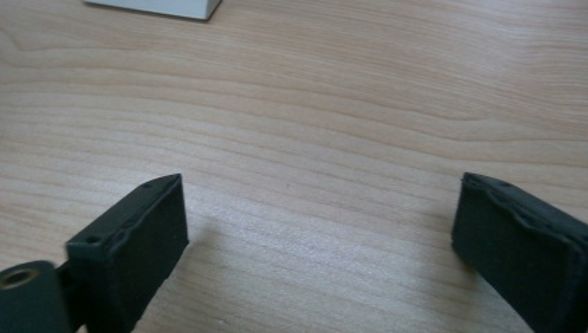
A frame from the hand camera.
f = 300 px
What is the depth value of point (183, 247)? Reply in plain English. From the lens, point (183, 247) is about 93 millimeters away.
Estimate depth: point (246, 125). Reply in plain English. From where the picture was taken, point (246, 125) is about 124 millimeters away.
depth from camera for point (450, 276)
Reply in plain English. The camera is separated from point (450, 276) by 94 millimeters.
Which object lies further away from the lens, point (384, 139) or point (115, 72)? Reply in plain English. From the camera's viewpoint, the farther of point (384, 139) and point (115, 72) is point (115, 72).
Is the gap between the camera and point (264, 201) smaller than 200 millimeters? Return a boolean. True
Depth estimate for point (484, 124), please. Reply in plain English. The range from the camera to point (484, 124) is 119 millimeters.
